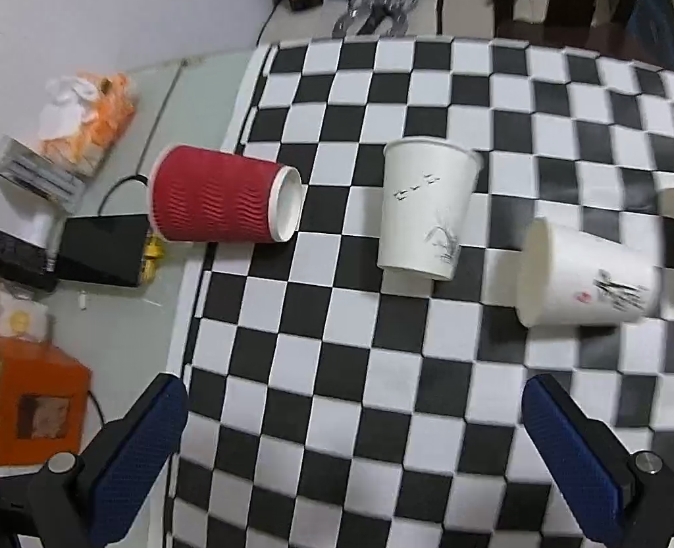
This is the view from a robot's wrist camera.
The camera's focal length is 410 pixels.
Find the red ribbed cup. Give the pixel, then the depth in cm. (Use "can't see it" if it's out of view.)
Answer: (218, 205), 29.4 cm
Point to the checkered table, then give the depth in cm. (Use "can't see it" if it's out of view.)
Answer: (351, 404), 29.4 cm
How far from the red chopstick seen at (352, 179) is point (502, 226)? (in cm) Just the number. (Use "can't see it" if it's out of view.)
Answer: can't see it
Compute the norm of the vector from point (292, 424) to the orange box seen at (30, 408). (in cm) Just the number. (Use "can't see it" if it's out of view.)
Answer: 26.1
